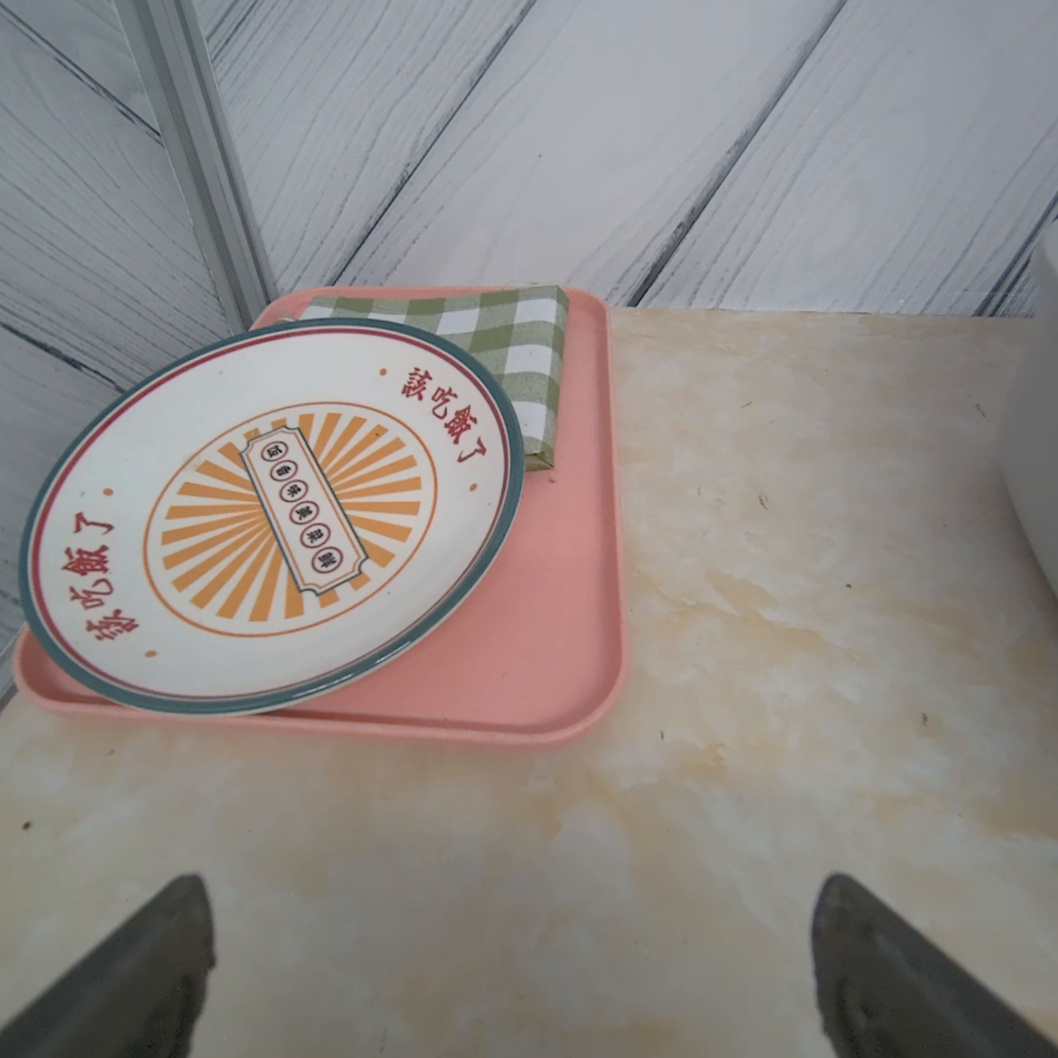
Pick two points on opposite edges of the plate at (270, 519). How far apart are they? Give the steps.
Actual span ≈ 19.5 cm
Opposite edges: (36, 635), (508, 399)
Span in the image = √((508 - 36)² + (635 - 399)²) = 528 px
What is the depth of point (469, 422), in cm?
26.6
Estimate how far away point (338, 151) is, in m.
0.39
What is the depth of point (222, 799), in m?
0.19
